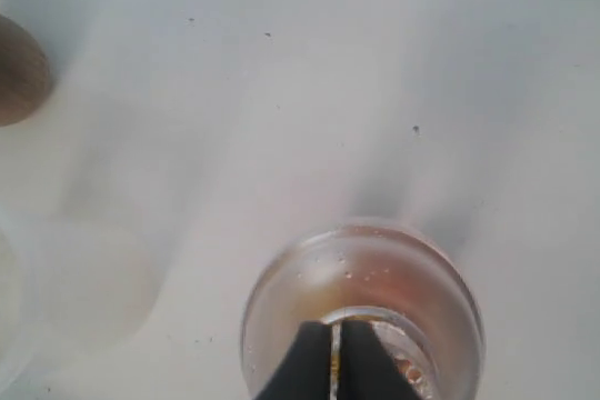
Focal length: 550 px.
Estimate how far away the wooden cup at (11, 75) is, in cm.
36.5
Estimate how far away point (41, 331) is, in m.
0.256
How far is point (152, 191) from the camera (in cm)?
37.8
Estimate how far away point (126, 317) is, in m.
0.370
